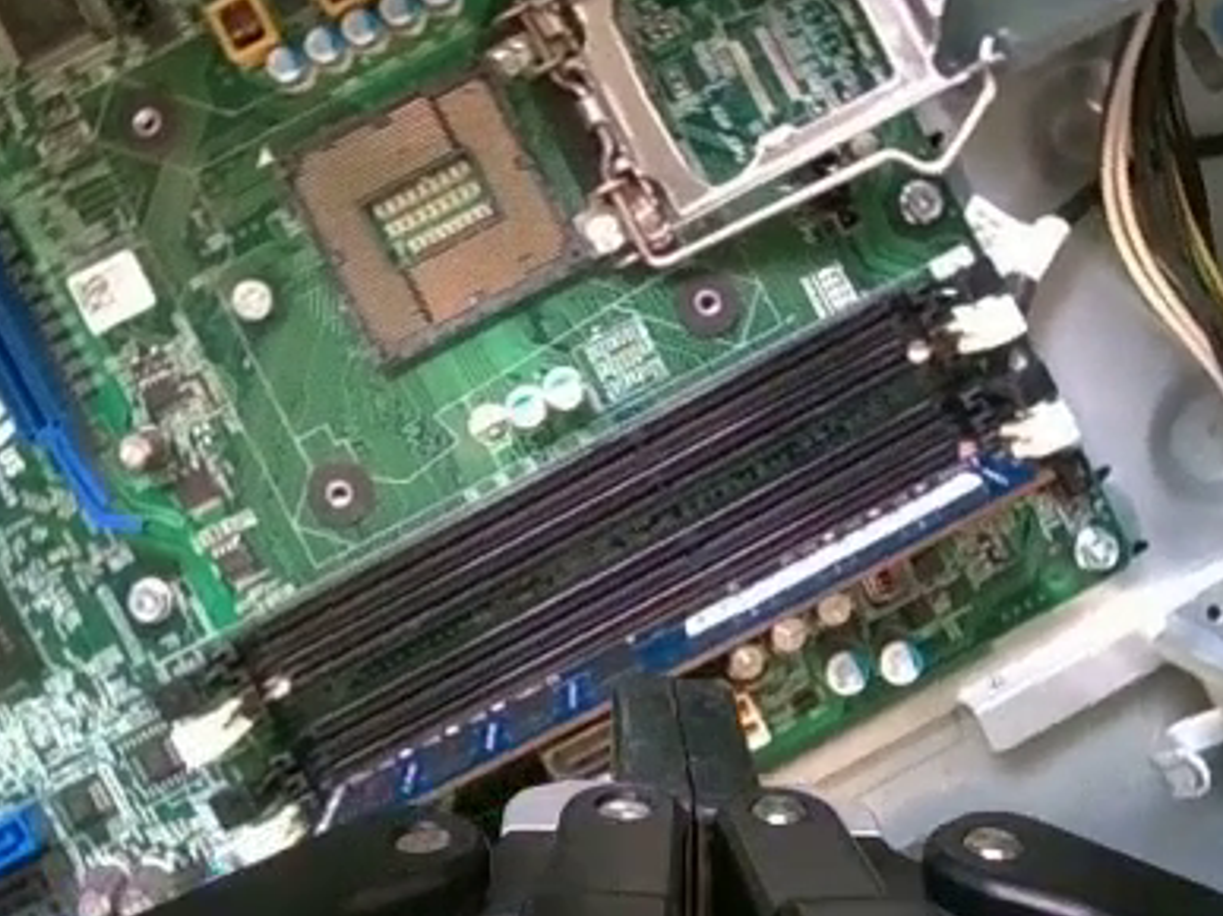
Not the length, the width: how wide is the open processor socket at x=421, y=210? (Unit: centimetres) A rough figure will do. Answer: ~4 centimetres
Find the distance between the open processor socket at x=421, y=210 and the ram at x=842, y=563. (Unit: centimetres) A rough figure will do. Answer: ~10 centimetres
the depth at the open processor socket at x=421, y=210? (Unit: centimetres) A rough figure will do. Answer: ~22 centimetres
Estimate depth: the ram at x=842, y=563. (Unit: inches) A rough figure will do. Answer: ~8 inches
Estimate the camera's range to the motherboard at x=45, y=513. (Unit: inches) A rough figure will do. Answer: ~9 inches
